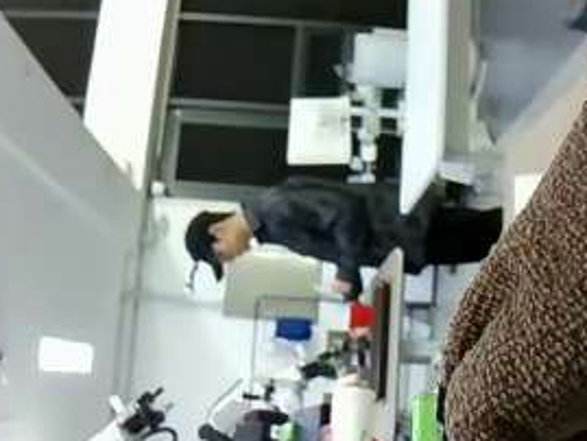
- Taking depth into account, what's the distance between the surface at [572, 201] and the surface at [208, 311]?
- around 20.6 ft
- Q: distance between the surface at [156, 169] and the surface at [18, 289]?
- around 9.5 ft
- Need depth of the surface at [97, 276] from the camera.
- around 18.1 ft
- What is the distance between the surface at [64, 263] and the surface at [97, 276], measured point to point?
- around 2.8 ft
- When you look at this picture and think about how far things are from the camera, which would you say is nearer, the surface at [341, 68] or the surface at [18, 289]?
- the surface at [18, 289]
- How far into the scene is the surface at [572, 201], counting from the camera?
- around 0.4 ft
